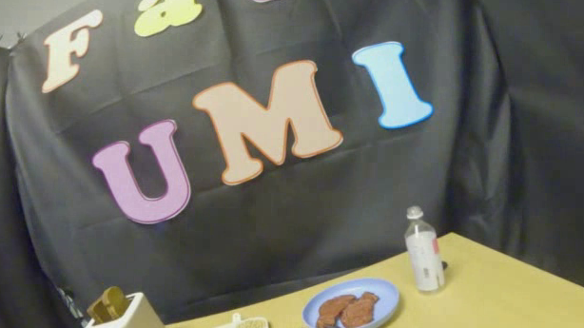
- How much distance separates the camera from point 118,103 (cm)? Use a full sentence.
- Point 118,103 is at a depth of 91.5 centimeters.
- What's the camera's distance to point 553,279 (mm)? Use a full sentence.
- Point 553,279 lies at roughly 403 millimeters from the camera.
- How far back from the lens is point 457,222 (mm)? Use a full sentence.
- The camera sees point 457,222 at a depth of 913 millimeters.
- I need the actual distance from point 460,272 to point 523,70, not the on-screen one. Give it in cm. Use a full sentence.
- Going straight from point 460,272 to point 523,70 covers 82.7 centimeters.
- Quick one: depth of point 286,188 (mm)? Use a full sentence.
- The distance from the camera to point 286,188 is 928 millimeters.
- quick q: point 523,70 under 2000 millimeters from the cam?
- Yes
